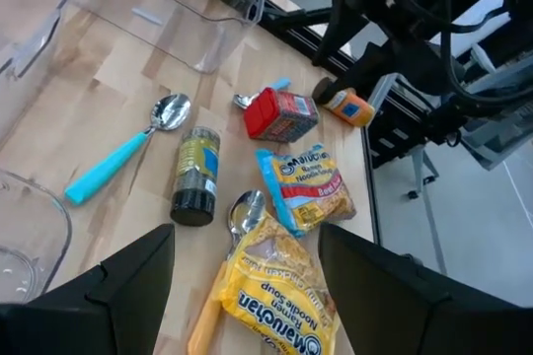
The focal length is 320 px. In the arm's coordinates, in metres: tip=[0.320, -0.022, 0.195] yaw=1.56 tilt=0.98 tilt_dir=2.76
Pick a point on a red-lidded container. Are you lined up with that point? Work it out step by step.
Red-lidded container: at (280, 113)
Where the gripper would land if lowered vertically: (114, 315)
Gap right in the picture ≈ 0.157 m
Gap up in the picture ≈ 0.246 m
Picture right, in the arm's axes = (cos(yaw), sin(yaw)) = (cos(1.56), sin(1.56)) = (0.011, 1.000)
Picture up, in the arm's axes = (-sin(yaw), cos(yaw)) = (-1.000, 0.011)
Move = gap right * picture right + gap up * picture up = 0.157 * (0.011, 1.000) + 0.246 * (-1.000, 0.011) = (-0.244, 0.160) m
New position = tip + move = (0.320, -0.022) + (-0.244, 0.160) = (0.076, 0.138) m
Length of the move = sqrt((-0.244)^2 + 0.160^2) = 0.292 m
Lined up (within 0.02 m)? 0.292 >= 0.02, so no
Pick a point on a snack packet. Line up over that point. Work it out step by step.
Snack packet: at (302, 177)
Where the gripper would land if lowered vertically: (114, 315)
Gap right in the picture ≈ 0.201 m
Gap up in the picture ≈ 0.175 m
Picture right, in the arm's axes = (cos(yaw), sin(yaw)) = (cos(1.56), sin(1.56)) = (0.011, 1.000)
Picture up, in the arm's axes = (-sin(yaw), cos(yaw)) = (-1.000, 0.011)
Move = gap right * picture right + gap up * picture up = 0.201 * (0.011, 1.000) + 0.175 * (-1.000, 0.011) = (-0.173, 0.203) m
New position = tip + move = (0.320, -0.022) + (-0.173, 0.203) = (0.147, 0.181) m
Length of the move = sqrt((-0.173)^2 + 0.203^2) = 0.267 m
Already lined up (within 0.02 m)? 0.267 >= 0.02, so no
